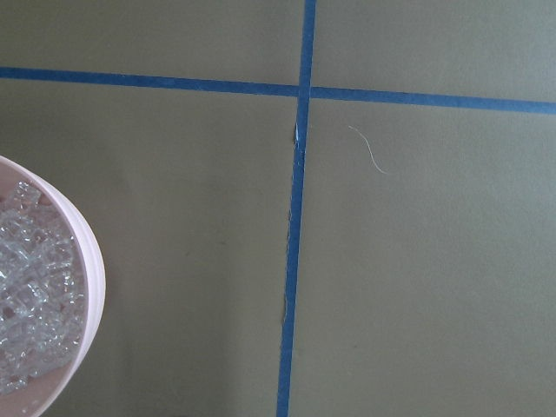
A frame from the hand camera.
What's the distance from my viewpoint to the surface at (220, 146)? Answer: 0.355m
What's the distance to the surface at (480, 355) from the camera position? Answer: 0.351m
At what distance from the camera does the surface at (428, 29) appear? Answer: 0.357m
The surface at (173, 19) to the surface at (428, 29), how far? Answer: 0.228m
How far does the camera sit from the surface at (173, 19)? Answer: 0.358m
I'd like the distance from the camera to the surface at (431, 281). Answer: 0.352m
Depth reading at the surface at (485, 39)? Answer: 0.357m
